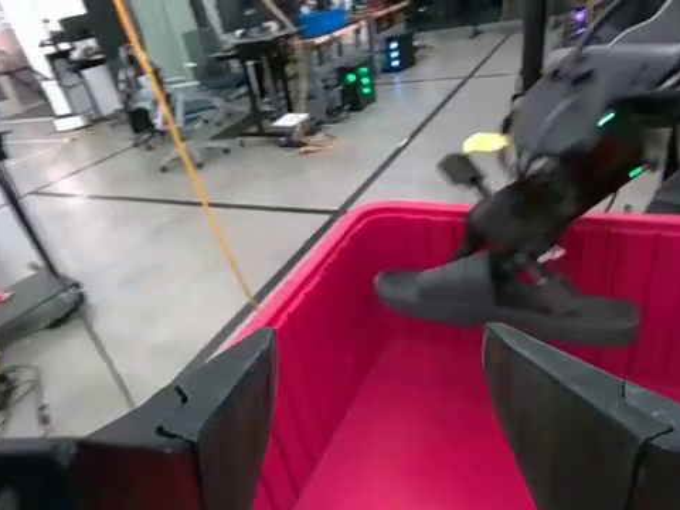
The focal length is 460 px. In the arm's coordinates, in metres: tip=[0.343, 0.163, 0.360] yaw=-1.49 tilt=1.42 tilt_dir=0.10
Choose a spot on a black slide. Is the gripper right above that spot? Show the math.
Black slide: pixel (503, 301)
Where the gripper would land: below the image
Gap right in the image ≈ 0.111 m
Gap up in the image ≈ 0.256 m
Image right, in the arm's axes = (cos(yaw), sin(yaw)) = (cos(-1.49), sin(-1.49)) = (0.081, -0.997)
Image up, in the arm's axes = (-sin(yaw), cos(yaw)) = (0.997, 0.081)
Move = gap right × image right + gap up × image up = 0.111 × (0.081, -0.997) + 0.256 × (0.997, 0.081) = (0.264, -0.090) m
Target = tip + move = (0.343, 0.163) + (0.264, -0.090) = (0.607, 0.073) m
Distance to move = √(0.264² + (-0.090)²) = 0.279 m
Lined up (within 0.02 m)? 0.279 ≥ 0.02, so no
